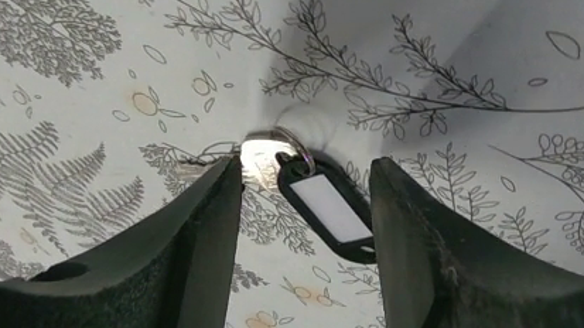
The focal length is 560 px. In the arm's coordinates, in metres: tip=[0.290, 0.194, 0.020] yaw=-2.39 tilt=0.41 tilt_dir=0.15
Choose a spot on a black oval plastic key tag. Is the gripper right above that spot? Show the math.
Black oval plastic key tag: pixel (318, 188)
Spot straight below the gripper: (323, 134)
Error right in the image ≈ 0.000 m
Error up in the image ≈ -0.019 m
Image right, in the arm's axes = (cos(yaw), sin(yaw)) = (cos(-2.39), sin(-2.39)) = (-0.731, -0.683)
Image up, in the arm's axes = (-sin(yaw), cos(yaw)) = (0.683, -0.731)
Move = error right × image right + error up × image up = 0.000 × (-0.731, -0.683) + (-0.019) × (0.683, -0.731) = (-0.013, 0.014) m
New position = tip + move = (0.290, 0.194) + (-0.013, 0.014) = (0.277, 0.208) m
Length of the move = √((-0.013)² + 0.014²) = 0.019 m
Lined up (within 0.02 m)? 0.019 < 0.02, so yes
